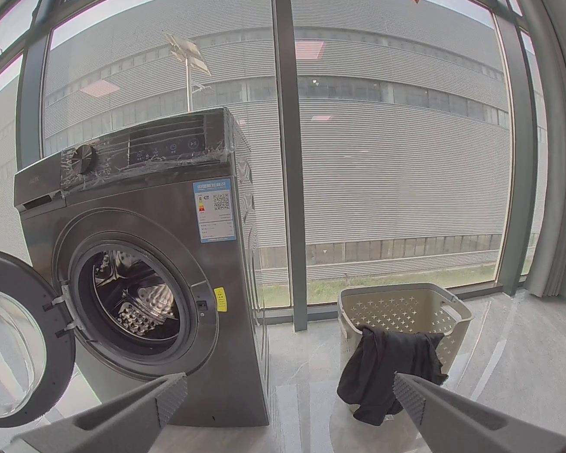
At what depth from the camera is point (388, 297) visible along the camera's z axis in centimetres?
71.7

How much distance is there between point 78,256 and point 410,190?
132.2cm

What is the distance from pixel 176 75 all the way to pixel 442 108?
4.305 feet

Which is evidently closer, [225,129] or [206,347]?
[225,129]

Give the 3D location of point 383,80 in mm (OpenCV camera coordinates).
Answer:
(461, -702, 931)

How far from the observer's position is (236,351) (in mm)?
459

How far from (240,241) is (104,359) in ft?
1.781

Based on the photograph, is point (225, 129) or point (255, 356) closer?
point (225, 129)

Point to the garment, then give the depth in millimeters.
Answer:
(383, 372), 437 millimeters

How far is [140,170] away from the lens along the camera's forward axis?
14.64 inches

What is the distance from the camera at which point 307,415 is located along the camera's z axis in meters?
0.570

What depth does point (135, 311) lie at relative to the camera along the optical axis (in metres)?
0.683

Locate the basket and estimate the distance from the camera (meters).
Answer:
(406, 307), 0.719 meters

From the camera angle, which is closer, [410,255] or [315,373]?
[315,373]

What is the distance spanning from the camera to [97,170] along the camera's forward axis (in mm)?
365

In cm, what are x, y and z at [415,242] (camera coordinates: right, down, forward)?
(72.7, 6.8, 113.3)

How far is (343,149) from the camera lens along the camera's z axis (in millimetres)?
1006

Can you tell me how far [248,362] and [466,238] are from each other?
141.8 centimetres

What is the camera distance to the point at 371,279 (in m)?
1.163
